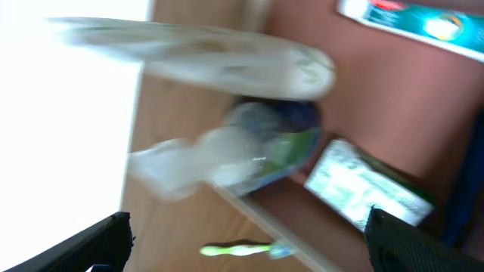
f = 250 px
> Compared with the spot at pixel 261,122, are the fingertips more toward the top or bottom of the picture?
bottom
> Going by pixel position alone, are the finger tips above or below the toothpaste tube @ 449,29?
below
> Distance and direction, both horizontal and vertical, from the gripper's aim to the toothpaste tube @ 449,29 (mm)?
142 right, 65 up
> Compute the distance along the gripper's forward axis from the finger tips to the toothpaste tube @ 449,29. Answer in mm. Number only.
112
